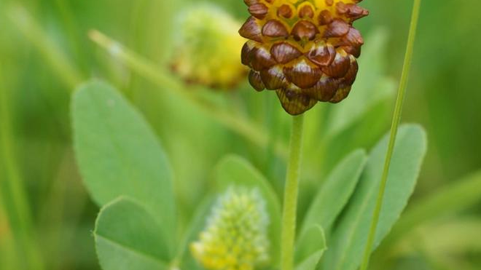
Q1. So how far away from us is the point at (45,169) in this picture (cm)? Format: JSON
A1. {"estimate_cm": 18.9}

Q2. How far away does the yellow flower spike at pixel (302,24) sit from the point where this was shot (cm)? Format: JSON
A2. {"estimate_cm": 10.7}

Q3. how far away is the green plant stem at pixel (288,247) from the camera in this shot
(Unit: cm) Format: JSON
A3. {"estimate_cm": 11.3}

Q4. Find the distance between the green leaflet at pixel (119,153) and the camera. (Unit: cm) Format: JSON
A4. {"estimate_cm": 12.3}

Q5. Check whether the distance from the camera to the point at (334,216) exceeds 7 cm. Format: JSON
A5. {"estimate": true}

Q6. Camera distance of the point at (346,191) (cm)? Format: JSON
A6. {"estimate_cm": 11.6}

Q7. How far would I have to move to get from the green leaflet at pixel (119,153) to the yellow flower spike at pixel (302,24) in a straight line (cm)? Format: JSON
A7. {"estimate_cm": 2.4}

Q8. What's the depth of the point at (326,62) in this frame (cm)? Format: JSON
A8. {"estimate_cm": 10.6}

